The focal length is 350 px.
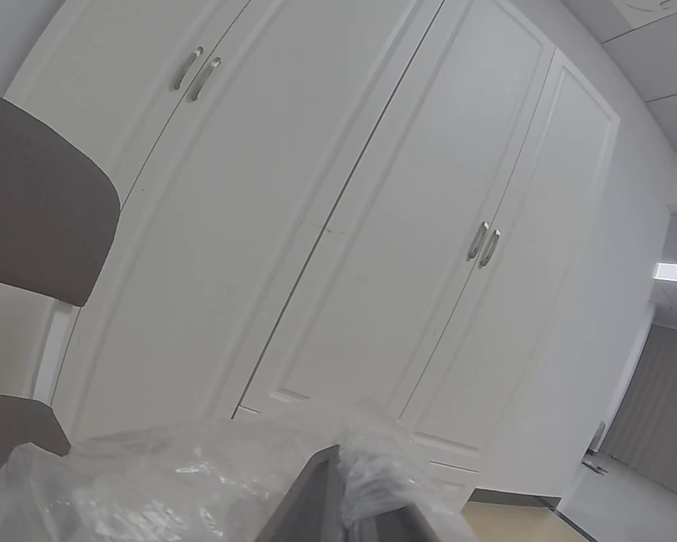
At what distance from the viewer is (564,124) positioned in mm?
920

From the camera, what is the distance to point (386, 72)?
75.6 centimetres

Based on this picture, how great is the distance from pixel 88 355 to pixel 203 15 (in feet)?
2.553

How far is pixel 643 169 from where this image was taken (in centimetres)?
186.2

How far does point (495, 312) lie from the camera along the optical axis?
90.5cm

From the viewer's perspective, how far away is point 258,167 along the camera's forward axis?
0.702 m

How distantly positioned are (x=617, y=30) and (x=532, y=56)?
144.3cm

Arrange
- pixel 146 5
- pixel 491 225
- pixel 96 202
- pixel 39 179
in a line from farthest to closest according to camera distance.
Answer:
1. pixel 491 225
2. pixel 146 5
3. pixel 96 202
4. pixel 39 179

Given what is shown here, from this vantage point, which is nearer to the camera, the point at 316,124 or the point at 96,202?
the point at 96,202

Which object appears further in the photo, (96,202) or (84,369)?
(84,369)

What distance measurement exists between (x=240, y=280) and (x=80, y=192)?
1.210ft

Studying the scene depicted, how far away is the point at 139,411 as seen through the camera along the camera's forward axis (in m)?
0.677

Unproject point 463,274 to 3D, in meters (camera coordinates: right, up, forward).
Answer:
(0.320, -0.008, 0.862)

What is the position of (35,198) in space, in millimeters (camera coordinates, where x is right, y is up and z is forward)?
(-381, 93, 349)

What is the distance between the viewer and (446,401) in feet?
2.918

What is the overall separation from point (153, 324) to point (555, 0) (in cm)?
253.5

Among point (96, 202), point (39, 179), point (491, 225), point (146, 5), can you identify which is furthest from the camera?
point (491, 225)

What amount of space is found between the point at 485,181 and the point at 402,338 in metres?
0.464

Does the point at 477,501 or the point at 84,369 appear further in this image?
the point at 477,501

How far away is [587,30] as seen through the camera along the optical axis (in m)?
1.606

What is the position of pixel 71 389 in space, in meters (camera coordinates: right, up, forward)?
(-0.593, -0.260, 0.630)

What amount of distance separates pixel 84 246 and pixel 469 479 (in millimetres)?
1151

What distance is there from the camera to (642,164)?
6.081 feet
